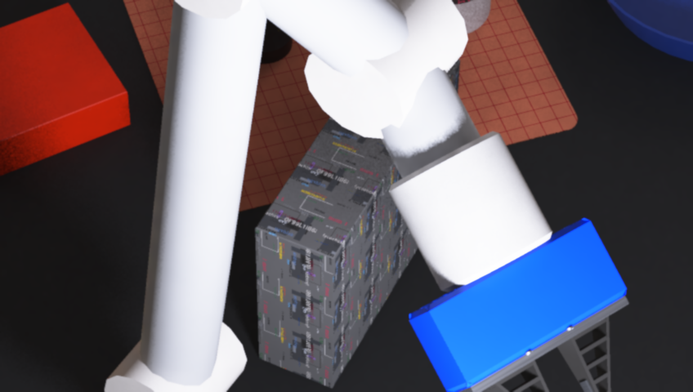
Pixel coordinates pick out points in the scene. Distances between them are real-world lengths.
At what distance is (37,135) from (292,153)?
210 mm

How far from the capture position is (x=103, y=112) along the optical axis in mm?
1970

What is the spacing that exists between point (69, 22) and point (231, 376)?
1.551 ft

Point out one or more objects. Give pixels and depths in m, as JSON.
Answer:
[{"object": "box", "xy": [330, 252], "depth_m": 1.708}]

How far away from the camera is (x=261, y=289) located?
1.776 metres

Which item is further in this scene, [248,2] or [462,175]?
[462,175]

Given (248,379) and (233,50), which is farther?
(248,379)

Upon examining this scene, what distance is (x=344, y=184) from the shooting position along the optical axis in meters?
1.749

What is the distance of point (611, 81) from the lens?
2.036 metres

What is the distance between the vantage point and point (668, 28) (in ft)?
6.793

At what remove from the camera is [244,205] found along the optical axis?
194.4 centimetres

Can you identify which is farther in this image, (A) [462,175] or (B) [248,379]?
(B) [248,379]

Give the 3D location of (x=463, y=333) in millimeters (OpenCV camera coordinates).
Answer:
(68, 80, 1388)

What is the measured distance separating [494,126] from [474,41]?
9.9cm

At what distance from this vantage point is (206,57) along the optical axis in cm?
133.8

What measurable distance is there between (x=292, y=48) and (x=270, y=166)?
0.134 m

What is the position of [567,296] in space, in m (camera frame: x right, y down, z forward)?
(0.132, 0.060, 1.428)

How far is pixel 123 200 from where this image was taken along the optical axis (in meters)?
1.947
